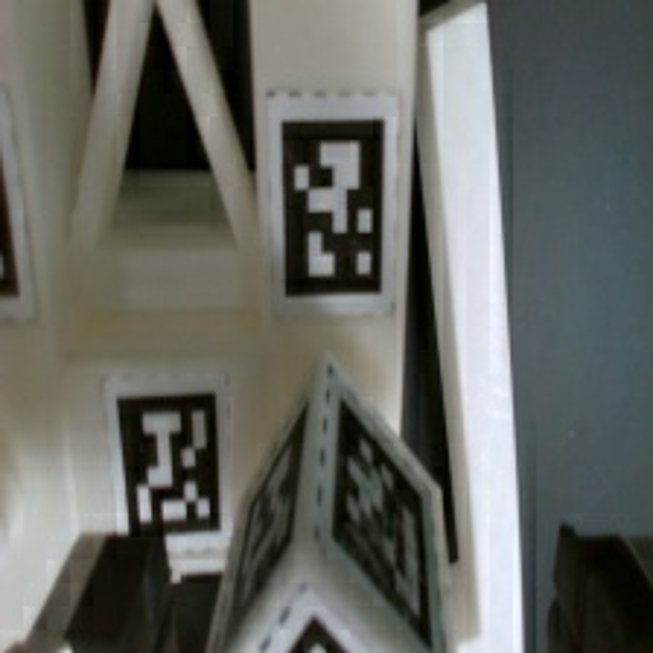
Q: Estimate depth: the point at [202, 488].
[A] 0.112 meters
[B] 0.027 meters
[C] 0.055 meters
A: [A]
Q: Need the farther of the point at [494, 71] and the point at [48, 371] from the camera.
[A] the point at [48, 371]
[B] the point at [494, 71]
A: [B]
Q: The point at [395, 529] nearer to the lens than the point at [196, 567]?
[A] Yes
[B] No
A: [A]
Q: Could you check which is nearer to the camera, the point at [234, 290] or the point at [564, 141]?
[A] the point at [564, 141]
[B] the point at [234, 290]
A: [B]
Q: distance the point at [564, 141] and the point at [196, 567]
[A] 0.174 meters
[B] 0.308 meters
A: [A]
